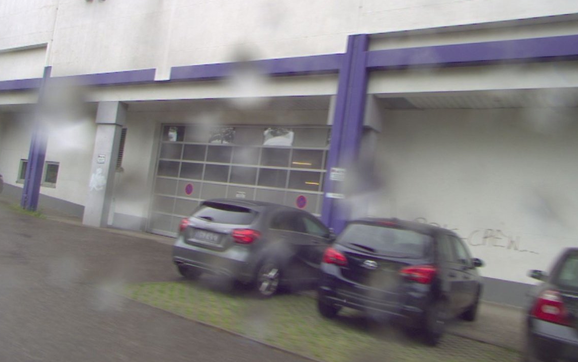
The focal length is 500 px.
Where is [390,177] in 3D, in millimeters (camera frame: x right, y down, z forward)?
(2798, -79, 13782)

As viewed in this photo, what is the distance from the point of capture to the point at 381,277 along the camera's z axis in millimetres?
6237

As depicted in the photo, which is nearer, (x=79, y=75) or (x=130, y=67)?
(x=130, y=67)

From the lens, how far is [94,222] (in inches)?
704

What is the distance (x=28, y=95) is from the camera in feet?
70.4

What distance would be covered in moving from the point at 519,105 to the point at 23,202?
1811cm

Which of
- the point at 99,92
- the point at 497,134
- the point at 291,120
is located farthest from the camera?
the point at 99,92

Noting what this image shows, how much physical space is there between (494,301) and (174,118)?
41.4 feet

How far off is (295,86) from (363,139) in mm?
2600

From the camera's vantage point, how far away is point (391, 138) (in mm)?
13936

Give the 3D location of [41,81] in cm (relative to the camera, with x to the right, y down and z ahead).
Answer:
(-1006, -387, 2035)

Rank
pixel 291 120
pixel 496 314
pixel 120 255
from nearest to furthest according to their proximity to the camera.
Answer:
pixel 496 314 < pixel 120 255 < pixel 291 120

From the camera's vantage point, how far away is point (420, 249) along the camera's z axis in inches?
240

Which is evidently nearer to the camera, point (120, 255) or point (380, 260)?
point (380, 260)

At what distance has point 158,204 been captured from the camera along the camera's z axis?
19291 mm

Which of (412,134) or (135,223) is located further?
(135,223)

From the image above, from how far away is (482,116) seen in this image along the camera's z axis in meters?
12.7

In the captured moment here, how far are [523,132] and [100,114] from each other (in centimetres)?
1414

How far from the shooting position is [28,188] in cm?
1988

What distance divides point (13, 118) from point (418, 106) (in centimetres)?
2139

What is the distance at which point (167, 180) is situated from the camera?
1911cm

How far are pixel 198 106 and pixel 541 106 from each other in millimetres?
10474

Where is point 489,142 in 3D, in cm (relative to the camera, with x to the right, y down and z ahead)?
(499, -92, 1249)
